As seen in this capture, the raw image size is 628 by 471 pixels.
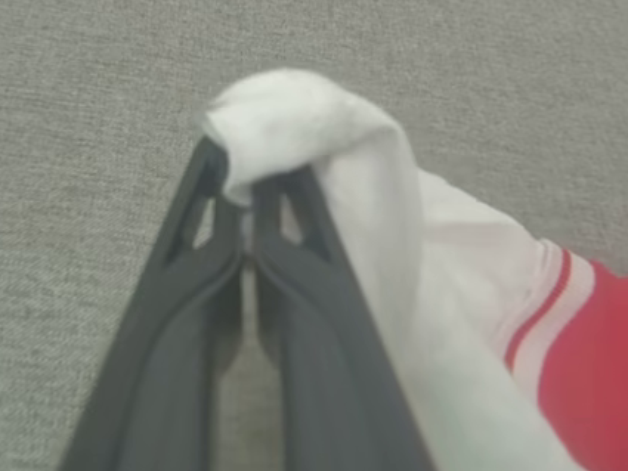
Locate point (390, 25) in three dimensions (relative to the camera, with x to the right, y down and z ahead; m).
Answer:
(0.028, -0.076, 0.257)

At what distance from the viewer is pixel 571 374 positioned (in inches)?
7.35

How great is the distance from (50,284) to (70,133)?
0.148 feet

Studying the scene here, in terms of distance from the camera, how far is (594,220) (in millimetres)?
231

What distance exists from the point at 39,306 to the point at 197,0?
11.9 cm

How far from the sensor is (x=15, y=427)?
0.545 ft

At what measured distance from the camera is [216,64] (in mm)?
225

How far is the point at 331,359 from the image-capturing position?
0.238 ft

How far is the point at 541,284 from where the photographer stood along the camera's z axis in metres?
0.188

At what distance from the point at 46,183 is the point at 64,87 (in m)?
0.034

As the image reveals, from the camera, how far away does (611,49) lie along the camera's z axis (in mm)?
281

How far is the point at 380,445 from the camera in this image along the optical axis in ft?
0.218

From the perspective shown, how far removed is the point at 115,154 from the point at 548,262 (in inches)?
4.70

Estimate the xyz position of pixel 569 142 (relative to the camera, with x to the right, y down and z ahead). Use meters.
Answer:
(0.086, -0.032, 0.246)

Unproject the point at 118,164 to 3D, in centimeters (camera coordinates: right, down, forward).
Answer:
(-5.4, -2.0, 19.9)

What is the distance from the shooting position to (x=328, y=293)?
0.077 metres
